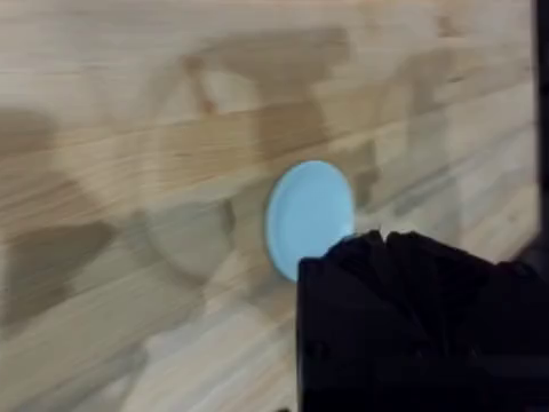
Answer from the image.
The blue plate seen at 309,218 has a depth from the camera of 15.2 inches.
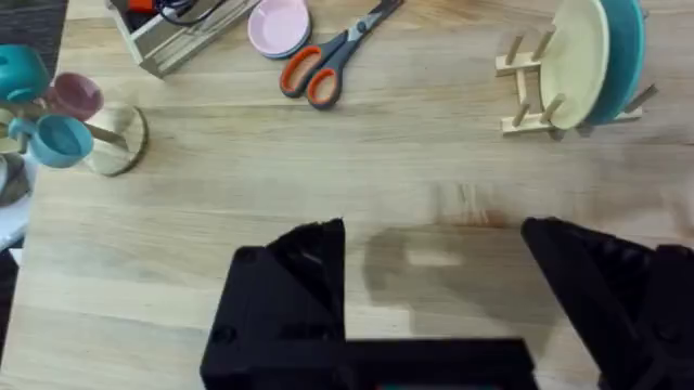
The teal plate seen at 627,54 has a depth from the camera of 12.0 inches.
